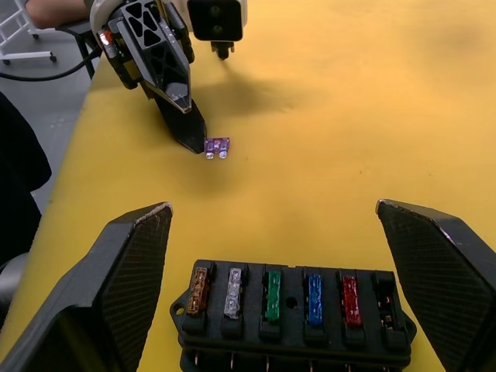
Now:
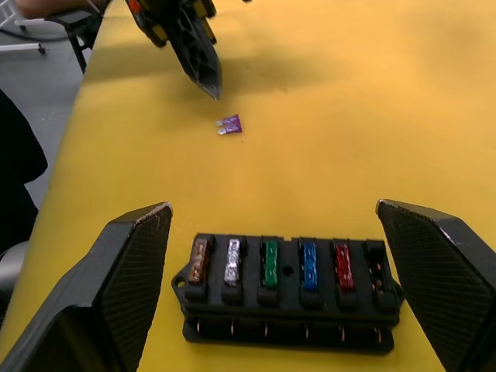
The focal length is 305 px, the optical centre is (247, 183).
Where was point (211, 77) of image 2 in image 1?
moved
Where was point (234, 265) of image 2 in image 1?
[234, 297]
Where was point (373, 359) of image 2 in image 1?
out of view
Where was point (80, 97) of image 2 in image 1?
[85, 110]
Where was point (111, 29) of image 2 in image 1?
hidden
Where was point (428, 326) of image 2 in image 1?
on the gripper
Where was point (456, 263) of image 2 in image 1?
on the gripper
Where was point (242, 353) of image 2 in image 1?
out of view
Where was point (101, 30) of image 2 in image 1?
hidden
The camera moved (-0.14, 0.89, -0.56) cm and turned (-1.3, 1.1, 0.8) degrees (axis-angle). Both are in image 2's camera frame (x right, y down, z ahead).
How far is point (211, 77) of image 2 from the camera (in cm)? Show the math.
Same point in image 1: it moved, so can't triangulate
Depth by eye ≈ 25.2 cm
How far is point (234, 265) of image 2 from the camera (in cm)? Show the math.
Same point in image 1: (234, 297)
Lens distortion: small
Corrected for the turn = (234, 297) rotated by (1.3, -1.1, -0.8) degrees = (230, 289)
Disparity in y = 289 - 265 = 24 px
Pixels from centre = 289 - 183 = 106 px
Depth = (focal length * move down - pixels from centre * move ahead) / disparity = (305 * 0.89 - 106 * (-0.56)) / 24 = (271.45 - (-59.36)) / 24 = 330.81 / 24 = 13.8 cm
